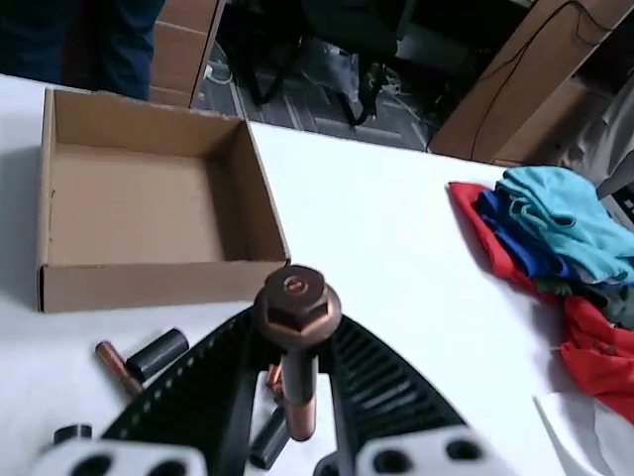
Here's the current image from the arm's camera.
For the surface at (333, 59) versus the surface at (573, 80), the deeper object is the surface at (333, 59).
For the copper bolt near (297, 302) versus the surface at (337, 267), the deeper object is the surface at (337, 267).
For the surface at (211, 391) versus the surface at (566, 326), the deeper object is the surface at (566, 326).
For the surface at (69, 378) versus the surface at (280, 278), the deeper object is the surface at (69, 378).
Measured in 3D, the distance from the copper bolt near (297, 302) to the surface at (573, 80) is 74.2 inches.
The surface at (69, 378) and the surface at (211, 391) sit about 8.3 inches from each other.
